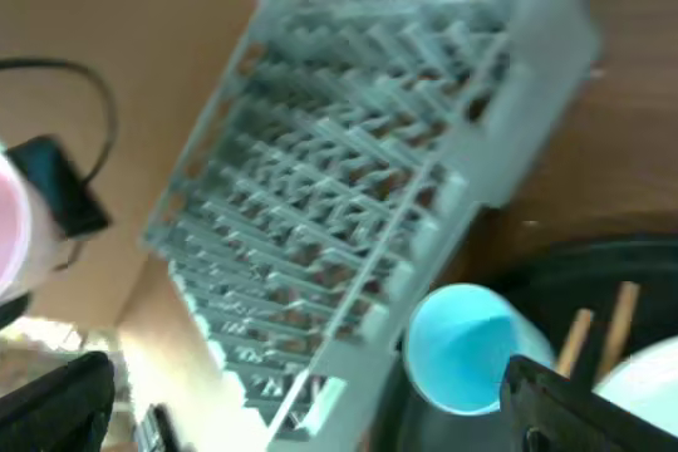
Robot, how far forward along the approach axis is the rack @ [345, 188] from your fingertips? 37.8 centimetres
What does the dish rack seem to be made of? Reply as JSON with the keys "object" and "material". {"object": "dish rack", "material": "plastic"}
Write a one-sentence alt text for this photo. A tilted, blurry view from a gripper shows a dish rack and some cups on a brown surface.
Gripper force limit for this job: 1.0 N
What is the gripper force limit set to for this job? 1.0 N
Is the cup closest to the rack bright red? No, it's light blue.
